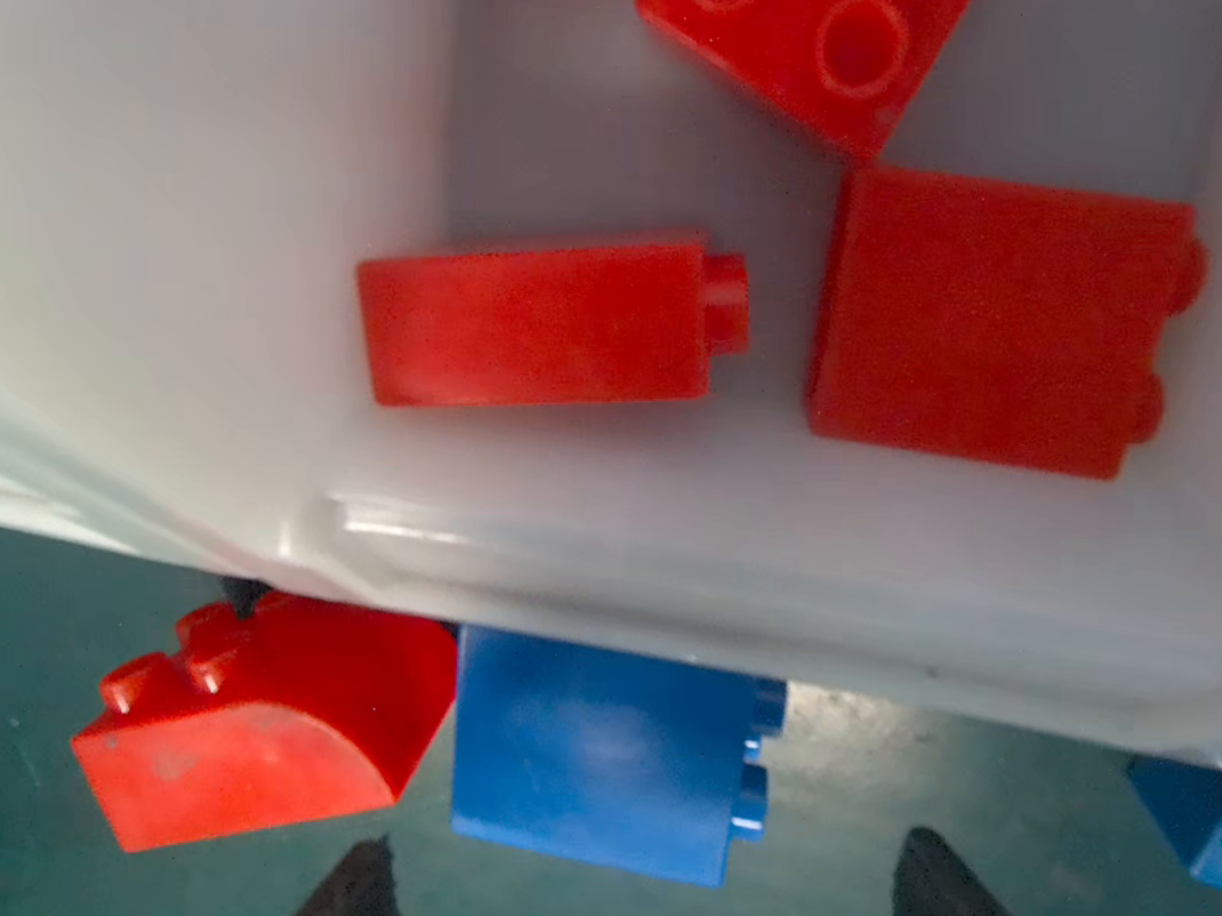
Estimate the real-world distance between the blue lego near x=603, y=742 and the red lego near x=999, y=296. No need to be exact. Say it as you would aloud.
seven centimetres
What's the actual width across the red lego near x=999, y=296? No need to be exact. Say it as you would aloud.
four centimetres
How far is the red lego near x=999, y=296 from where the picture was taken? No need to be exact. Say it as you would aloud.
nine centimetres
